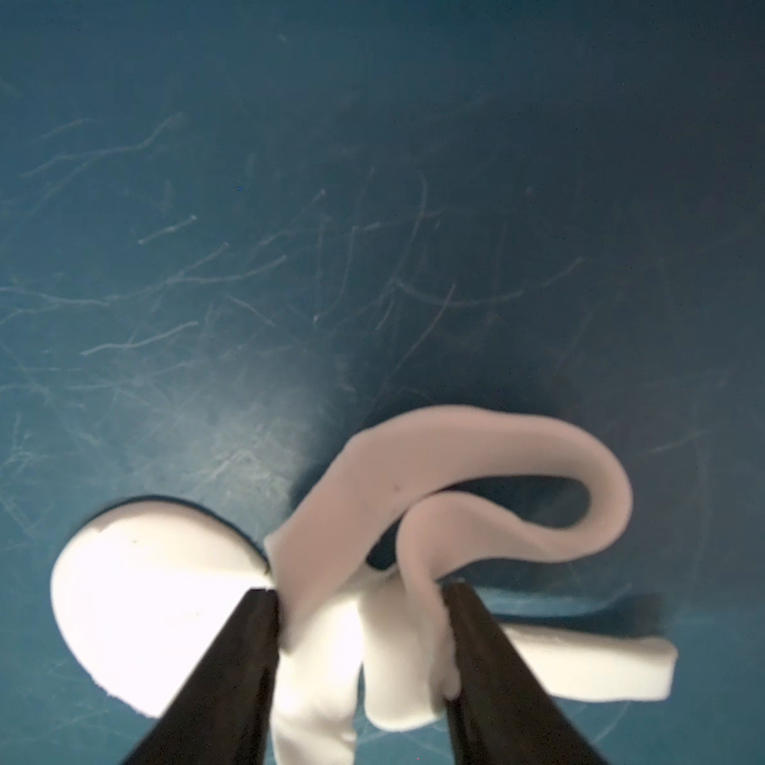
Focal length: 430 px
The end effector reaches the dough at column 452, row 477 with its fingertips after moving 0.021 meters right, 0.029 meters up and 0.011 meters forward.
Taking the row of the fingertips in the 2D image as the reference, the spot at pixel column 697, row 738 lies below it.
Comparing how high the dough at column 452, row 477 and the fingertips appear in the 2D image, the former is higher.
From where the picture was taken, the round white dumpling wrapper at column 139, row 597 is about 0.112 meters away.
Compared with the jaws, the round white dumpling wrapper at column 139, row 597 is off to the left.
